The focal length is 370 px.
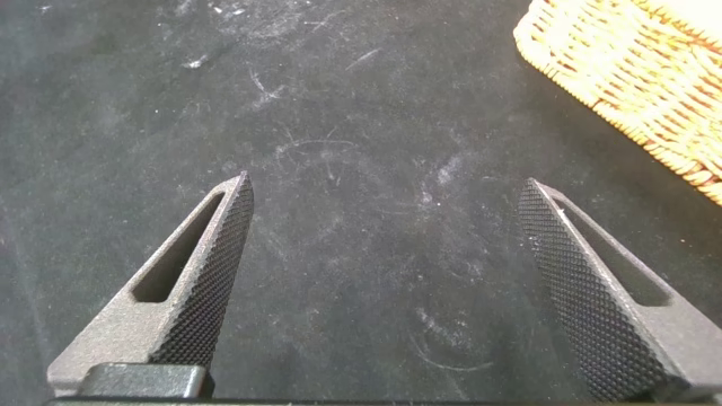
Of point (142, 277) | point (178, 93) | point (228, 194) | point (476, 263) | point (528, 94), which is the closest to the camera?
point (142, 277)

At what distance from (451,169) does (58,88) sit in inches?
10.77

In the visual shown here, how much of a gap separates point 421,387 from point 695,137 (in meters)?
0.169

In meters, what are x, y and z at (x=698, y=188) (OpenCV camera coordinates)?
(0.167, -0.009, 0.178)

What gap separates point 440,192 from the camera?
19.5 centimetres

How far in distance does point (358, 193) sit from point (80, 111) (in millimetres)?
200

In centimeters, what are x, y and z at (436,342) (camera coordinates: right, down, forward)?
(3.6, 6.3, 16.9)

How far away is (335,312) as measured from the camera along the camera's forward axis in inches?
7.05

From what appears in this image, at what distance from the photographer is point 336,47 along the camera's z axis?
0.238 metres

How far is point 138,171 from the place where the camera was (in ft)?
0.727

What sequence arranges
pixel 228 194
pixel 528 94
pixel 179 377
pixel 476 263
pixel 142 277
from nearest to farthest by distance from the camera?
pixel 179 377
pixel 142 277
pixel 228 194
pixel 476 263
pixel 528 94

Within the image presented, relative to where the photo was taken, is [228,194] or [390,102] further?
[390,102]

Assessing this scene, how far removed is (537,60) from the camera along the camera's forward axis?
8.32 inches

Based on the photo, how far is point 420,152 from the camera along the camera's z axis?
20.4cm

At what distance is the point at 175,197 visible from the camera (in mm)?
212

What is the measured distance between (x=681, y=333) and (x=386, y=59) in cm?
20.2

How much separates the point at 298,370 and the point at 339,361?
20 millimetres

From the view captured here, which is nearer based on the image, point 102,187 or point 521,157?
point 521,157

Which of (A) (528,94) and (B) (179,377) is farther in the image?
(A) (528,94)

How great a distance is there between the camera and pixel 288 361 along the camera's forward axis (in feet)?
0.570

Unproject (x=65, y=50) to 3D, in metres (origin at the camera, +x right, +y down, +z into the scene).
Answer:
(-0.215, -0.115, 0.267)

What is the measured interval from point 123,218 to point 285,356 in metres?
0.126

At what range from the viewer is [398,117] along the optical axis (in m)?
0.214
